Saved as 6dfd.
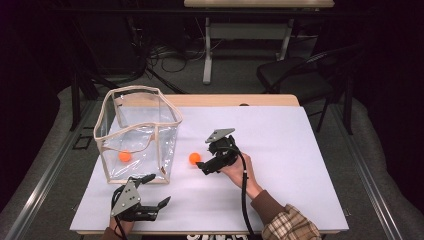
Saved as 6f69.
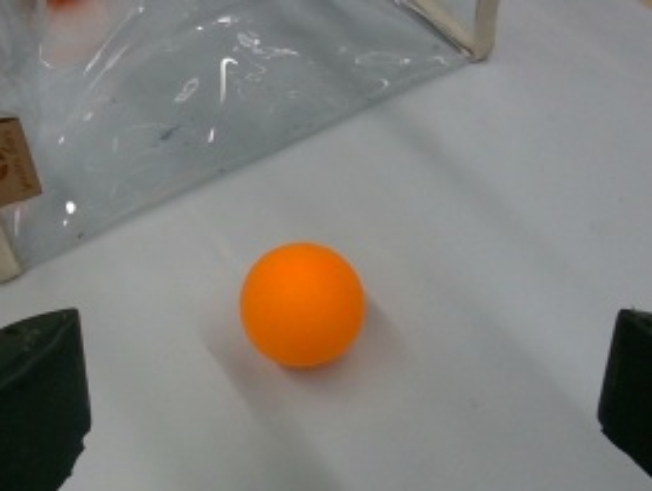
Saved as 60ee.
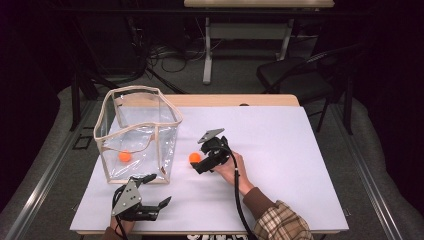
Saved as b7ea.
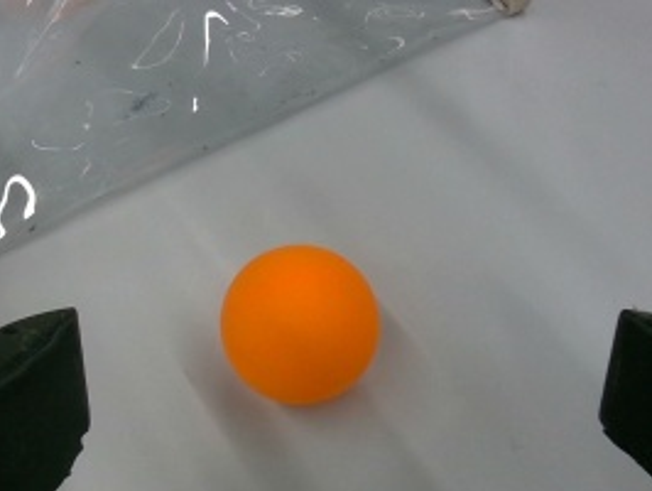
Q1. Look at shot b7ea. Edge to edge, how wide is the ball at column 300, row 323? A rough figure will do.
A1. The width across the ball at column 300, row 323 works out to 4 cm.

